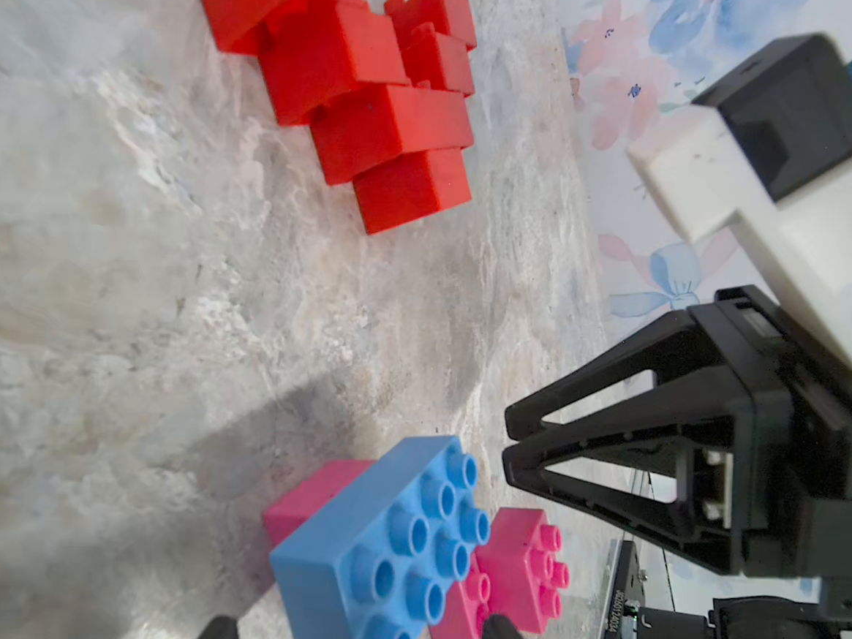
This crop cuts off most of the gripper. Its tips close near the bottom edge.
the stepped diagonal at (x=352, y=83) in-plane TCP correction: left 0 centimeters, up 9 centimeters
end effector approach distance the stepped diagonal at (x=352, y=83): 9 centimeters
range to the blue lego brick at (x=378, y=570) from gripper tips: 1 centimeter
